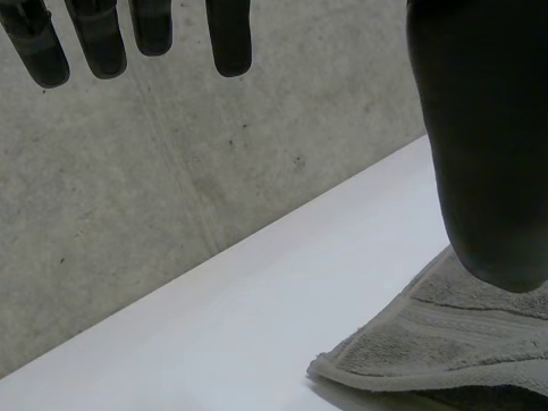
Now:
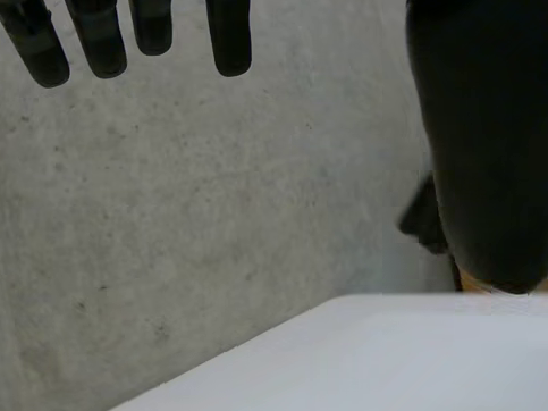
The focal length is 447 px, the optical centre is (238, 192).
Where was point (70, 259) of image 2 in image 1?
[214, 103]
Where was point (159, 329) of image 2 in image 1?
[296, 159]
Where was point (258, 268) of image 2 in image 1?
[374, 99]
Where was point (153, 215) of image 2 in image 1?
[275, 57]
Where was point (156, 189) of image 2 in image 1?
[272, 32]
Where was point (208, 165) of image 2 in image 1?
[315, 3]
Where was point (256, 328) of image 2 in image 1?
[380, 154]
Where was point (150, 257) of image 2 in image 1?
[278, 96]
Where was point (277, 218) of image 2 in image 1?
[387, 49]
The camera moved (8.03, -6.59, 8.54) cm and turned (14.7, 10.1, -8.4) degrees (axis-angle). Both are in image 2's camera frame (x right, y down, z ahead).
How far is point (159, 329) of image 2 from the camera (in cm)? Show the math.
Same point in image 1: (296, 159)
Lens distortion: small
Corrected for the turn = (296, 159) rotated by (-14.7, -10.1, 8.4) degrees = (213, 277)
Disparity in x = 213 - 159 = 54 px
Pixels from centre = 213 - 238 = -25 px
Depth = (focal length * move right - pixels from centre * move ahead) / disparity = (447 * 8.03 - (-25) * 8.54) / 54 = (3589.41 - (-213.5)) / 54 = 3802.91 / 54 = 70.4 cm
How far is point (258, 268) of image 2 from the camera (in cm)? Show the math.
Same point in image 1: (374, 99)
Lens distortion: small
Corrected for the turn = (374, 99) rotated by (-14.7, -10.1, 8.4) degrees = (293, 230)
Disparity in y = 230 - 268 = -38 px
Pixels from centre = 230 - 192 = 38 px
Depth = (focal length * move down - pixels from centre * move ahead) / disparity = (447 * (-6.59) - 38 * 8.54) / (-38) = (-2945.73 - 324.52) / (-38) = -3270.25 / (-38) = 86.1 cm
